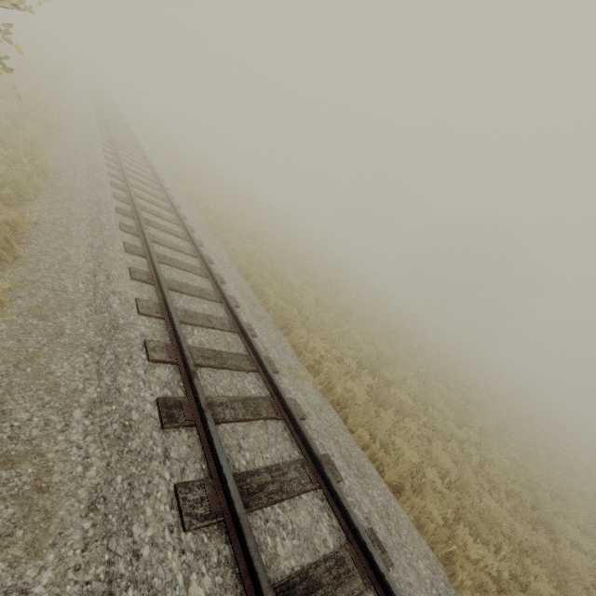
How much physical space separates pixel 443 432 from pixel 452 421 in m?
1.23

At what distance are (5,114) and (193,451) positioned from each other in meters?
12.6

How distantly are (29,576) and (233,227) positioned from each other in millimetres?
15139

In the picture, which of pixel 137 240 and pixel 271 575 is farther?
pixel 137 240

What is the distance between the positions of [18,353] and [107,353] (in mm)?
878

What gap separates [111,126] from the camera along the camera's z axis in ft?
57.4

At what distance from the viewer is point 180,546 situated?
260cm

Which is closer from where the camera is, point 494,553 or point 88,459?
point 88,459

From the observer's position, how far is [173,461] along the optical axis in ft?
10.5

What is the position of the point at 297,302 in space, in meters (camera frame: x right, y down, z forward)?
(-0.02, 0.16, 11.12)

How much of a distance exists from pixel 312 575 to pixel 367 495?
2.01 meters

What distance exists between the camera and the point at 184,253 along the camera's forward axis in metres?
8.10

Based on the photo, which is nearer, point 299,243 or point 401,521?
point 401,521

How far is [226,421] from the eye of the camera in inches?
158

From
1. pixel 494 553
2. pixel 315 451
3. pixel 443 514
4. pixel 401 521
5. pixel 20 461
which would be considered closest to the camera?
pixel 20 461

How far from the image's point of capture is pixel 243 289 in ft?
29.5

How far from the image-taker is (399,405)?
30.1 feet

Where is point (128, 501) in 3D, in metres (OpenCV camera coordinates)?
(-1.55, 1.85, 2.71)

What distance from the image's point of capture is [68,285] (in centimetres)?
469

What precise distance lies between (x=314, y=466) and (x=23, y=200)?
7.85 m

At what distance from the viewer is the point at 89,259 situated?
18.4 feet

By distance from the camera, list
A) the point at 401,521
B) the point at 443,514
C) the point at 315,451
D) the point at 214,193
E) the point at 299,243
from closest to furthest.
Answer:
the point at 315,451 → the point at 401,521 → the point at 443,514 → the point at 214,193 → the point at 299,243
